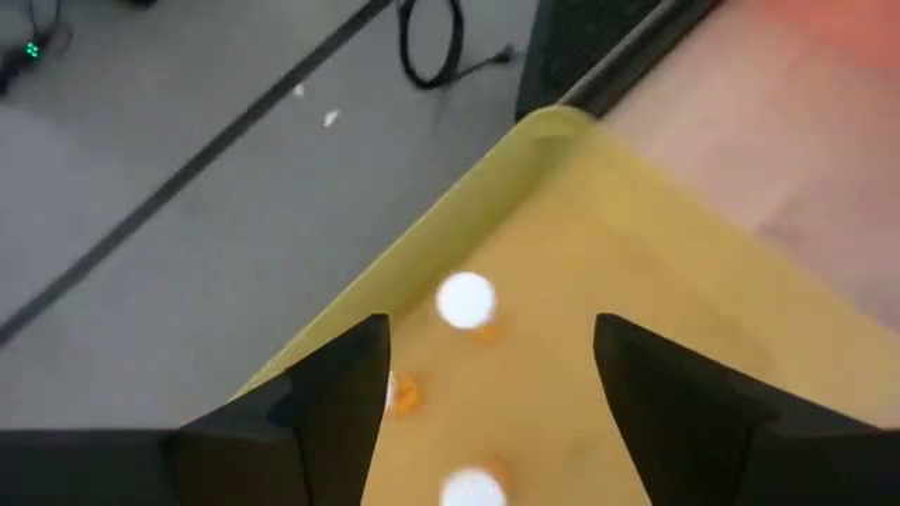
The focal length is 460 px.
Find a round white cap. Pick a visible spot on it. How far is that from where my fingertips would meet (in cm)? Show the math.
Where the fingertips would meet: at (495, 336), depth ≈ 11.0 cm
Round white cap: at (467, 300), depth ≈ 20.4 cm
Forward = object depth - fingertip depth = 20.4 - 11.0 = 9.4 cm
Right of the fingertips ≈ -0.4 cm
Down from the fingertips ≈ 0.0 cm
Straight-line distance = √(forward² + right² + down²) = √(9.4² + (-0.4)² + 0.0²) = 9.4 cm
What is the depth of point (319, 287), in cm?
120.9
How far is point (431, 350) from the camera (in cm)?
26.3
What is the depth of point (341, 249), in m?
1.231
